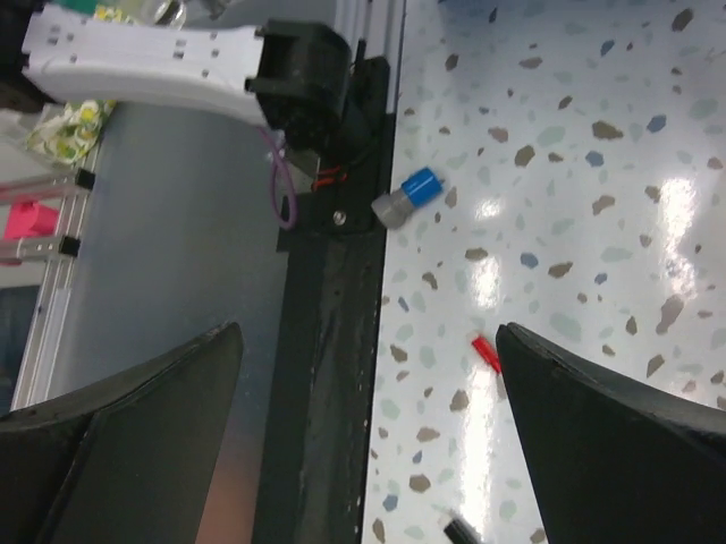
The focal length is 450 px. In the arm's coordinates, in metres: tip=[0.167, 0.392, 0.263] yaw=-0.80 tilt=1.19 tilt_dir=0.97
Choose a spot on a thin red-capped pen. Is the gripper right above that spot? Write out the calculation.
Thin red-capped pen: pixel (480, 345)
Spot straight below the gripper: (504, 374)
Gap right in the picture ≈ -0.015 m
Gap up in the picture ≈ 0.023 m
Picture right, in the arm's axes = (cos(yaw), sin(yaw)) = (cos(-0.80), sin(-0.80)) = (0.697, -0.717)
Picture up, in the arm's axes = (-sin(yaw), cos(yaw)) = (0.717, 0.697)
Move = gap right · picture right + gap up · picture up = -0.015 · (0.697, -0.717) + 0.023 · (0.717, 0.697) = (0.006, 0.027) m
Goal = tip + move = (0.167, 0.392) + (0.006, 0.027) = (0.173, 0.419) m
Distance to move = √(0.006² + 0.027²) = 0.028 m
Lined up (within 0.02 m)? 0.028 ≥ 0.02, so no
